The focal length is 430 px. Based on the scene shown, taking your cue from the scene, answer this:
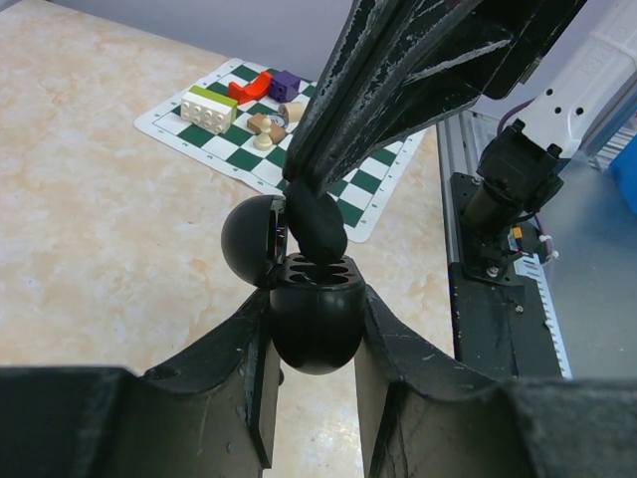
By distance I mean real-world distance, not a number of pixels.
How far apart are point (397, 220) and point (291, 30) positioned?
400mm

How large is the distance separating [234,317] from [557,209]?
67.7 centimetres

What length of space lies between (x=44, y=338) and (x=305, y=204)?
345 millimetres

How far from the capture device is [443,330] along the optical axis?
46.2 cm

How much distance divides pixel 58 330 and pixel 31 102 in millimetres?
333

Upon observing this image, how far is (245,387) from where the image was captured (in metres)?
0.074

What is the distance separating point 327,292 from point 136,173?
0.460 m

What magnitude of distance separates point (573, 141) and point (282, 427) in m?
0.396

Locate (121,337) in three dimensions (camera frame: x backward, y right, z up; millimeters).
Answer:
(-370, -170, -85)

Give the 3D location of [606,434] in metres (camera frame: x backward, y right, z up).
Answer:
(-0.031, 0.021, -0.014)

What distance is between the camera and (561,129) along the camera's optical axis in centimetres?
43.9

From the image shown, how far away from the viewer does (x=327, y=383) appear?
39.0 cm

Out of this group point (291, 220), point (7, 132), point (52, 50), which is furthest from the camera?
point (52, 50)

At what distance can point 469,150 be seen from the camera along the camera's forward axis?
711 mm

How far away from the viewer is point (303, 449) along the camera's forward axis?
34.8cm

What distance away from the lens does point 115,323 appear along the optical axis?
37.6cm

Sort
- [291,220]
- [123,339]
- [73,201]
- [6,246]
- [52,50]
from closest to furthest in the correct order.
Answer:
[291,220], [123,339], [6,246], [73,201], [52,50]

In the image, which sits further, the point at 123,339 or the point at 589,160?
the point at 589,160

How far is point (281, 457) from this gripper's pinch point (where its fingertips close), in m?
0.247

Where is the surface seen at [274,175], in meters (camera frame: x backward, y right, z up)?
(-0.551, -0.057, 0.081)

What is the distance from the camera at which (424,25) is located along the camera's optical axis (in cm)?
9.7

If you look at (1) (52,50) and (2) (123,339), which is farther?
(1) (52,50)

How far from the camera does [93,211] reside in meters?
0.447

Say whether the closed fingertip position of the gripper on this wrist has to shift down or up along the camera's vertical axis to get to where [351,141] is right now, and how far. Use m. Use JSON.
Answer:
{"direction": "up", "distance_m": 0.043}

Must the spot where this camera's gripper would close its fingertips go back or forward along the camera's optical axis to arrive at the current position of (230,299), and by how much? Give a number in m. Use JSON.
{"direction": "forward", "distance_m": 0.272}

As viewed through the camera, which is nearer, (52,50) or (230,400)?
(230,400)

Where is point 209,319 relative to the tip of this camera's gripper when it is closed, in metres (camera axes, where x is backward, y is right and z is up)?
(-0.253, -0.101, -0.056)
